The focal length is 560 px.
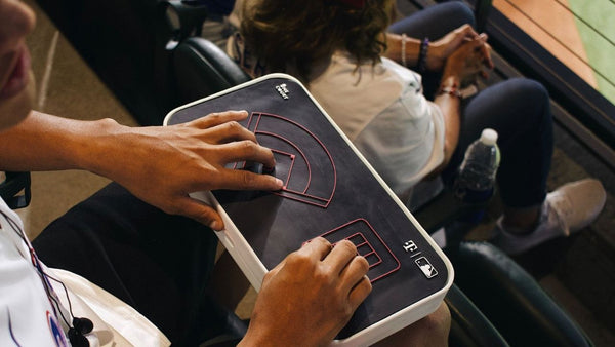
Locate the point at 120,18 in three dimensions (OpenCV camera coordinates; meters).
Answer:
(-0.49, -0.41, 1.47)

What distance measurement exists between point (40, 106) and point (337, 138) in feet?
4.62

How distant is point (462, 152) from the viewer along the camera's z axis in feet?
4.74

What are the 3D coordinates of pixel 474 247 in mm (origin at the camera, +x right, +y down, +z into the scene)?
(316, 141, 1062)

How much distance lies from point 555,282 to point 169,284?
50.0 inches

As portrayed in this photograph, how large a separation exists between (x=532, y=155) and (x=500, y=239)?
301 millimetres

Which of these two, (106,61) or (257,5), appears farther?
(106,61)

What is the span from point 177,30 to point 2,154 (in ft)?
1.57

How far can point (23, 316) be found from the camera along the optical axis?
0.64 meters

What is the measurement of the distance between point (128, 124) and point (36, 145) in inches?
41.7

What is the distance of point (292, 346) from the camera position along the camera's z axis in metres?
0.69

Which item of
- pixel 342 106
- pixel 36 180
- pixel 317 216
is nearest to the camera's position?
pixel 317 216

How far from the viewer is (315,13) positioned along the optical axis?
3.54 ft

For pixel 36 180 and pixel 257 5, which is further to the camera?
pixel 36 180

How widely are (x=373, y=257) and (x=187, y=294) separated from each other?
0.36 m

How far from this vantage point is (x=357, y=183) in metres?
0.83

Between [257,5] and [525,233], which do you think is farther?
[525,233]

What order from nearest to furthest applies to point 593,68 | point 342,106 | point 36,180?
point 342,106 < point 593,68 < point 36,180

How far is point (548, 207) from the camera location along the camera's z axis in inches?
65.7

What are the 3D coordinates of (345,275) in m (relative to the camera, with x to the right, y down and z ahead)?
(0.05, 0.13, 0.70)

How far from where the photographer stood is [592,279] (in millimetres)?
1671

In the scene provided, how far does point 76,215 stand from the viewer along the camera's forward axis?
95cm

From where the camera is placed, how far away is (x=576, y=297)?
1697mm
